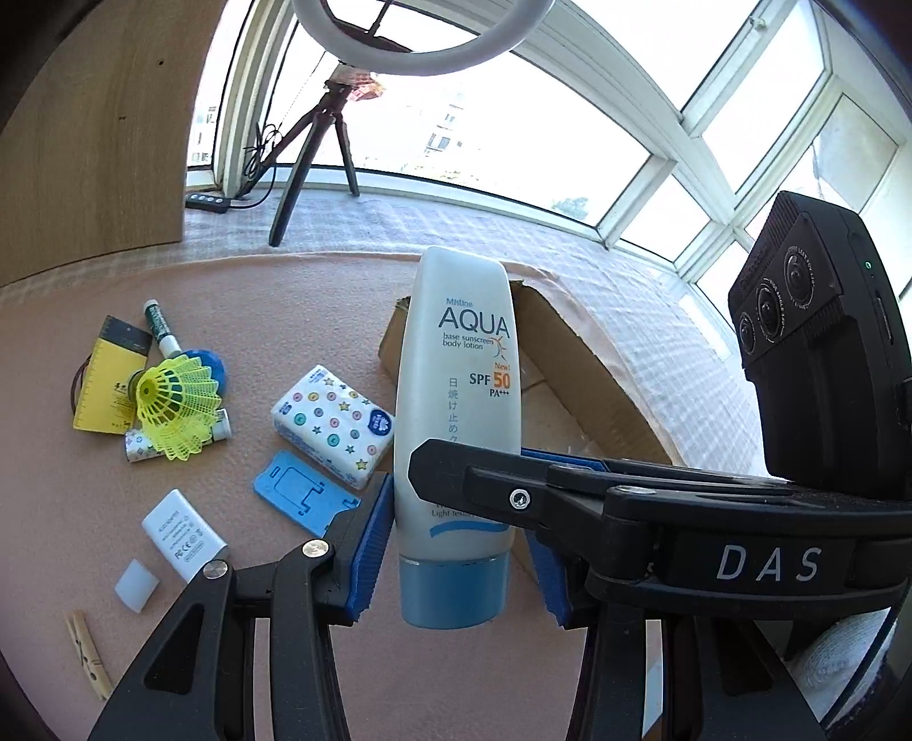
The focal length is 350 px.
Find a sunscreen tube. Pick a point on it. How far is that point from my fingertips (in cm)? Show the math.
Where the fingertips would meet: at (457, 480), depth ≈ 13.1 cm
Sunscreen tube: at (456, 399), depth ≈ 11.3 cm
Ahead = object depth − fingertip depth = 11.3 − 13.1 = -1.8 cm
Right of the fingertips ≈ 0.0 cm
Down from the fingertips ≈ -3.1 cm
Distance = √(ahead² + right² + down²) = √((-1.8)² + 0.0² + (-3.1)²) = 3.6 cm
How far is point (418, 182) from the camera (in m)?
0.537
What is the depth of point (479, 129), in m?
0.500
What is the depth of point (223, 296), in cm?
26.0
